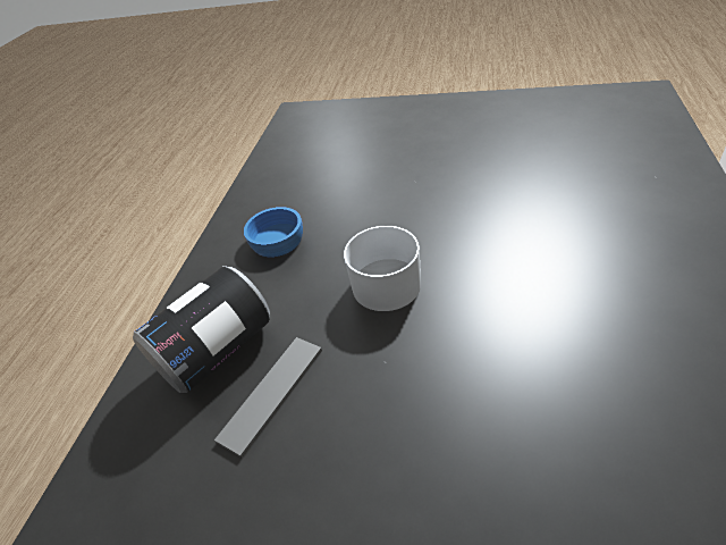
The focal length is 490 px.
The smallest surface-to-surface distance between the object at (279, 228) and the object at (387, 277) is 9.3 cm.
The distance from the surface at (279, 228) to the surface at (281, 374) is 22.7 cm.
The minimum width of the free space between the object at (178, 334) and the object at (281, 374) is 3.2 cm.
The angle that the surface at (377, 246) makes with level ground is 89 degrees.
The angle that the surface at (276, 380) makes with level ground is 0 degrees.
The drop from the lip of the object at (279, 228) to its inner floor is 2.1 cm.
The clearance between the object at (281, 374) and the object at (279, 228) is 13.4 cm.
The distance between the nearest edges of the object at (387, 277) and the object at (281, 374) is 6.8 cm.
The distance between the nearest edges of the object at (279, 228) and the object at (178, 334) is 7.3 cm.
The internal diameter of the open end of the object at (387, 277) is 7.4 cm.
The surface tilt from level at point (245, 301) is 53 degrees.
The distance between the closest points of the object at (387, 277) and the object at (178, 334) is 8.8 cm.
